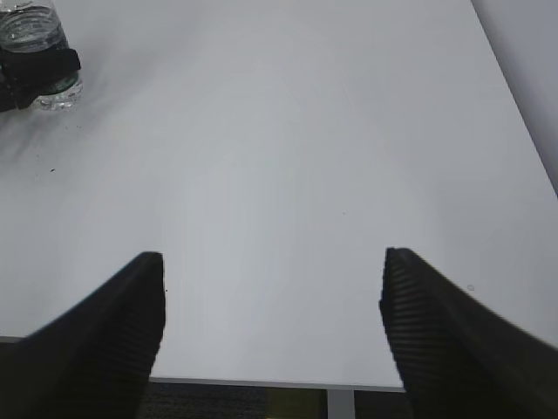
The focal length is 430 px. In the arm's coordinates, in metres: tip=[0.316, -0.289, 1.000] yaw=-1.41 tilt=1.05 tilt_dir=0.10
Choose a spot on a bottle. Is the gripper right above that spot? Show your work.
Bottle: pixel (30, 24)
Going straight down, the gripper lands at: (241, 418)
Gap right in the picture ≈ -0.209 m
Gap up in the picture ≈ 0.313 m
Picture right, in the arm's axes = (cos(yaw), sin(yaw)) = (cos(-1.41), sin(-1.41)) = (0.160, -0.987)
Picture up, in the arm's axes = (-sin(yaw), cos(yaw)) = (0.987, 0.160)
Move = gap right × picture right + gap up × picture up = -0.209 × (0.160, -0.987) + 0.313 × (0.987, 0.160) = (0.275, 0.256) m
New position = tip + move = (0.316, -0.289) + (0.275, 0.256) = (0.591, -0.033) m
Distance to move = √(0.275² + 0.256²) = 0.376 m
Lined up (within 0.02 m)? 0.376 ≥ 0.02, so no
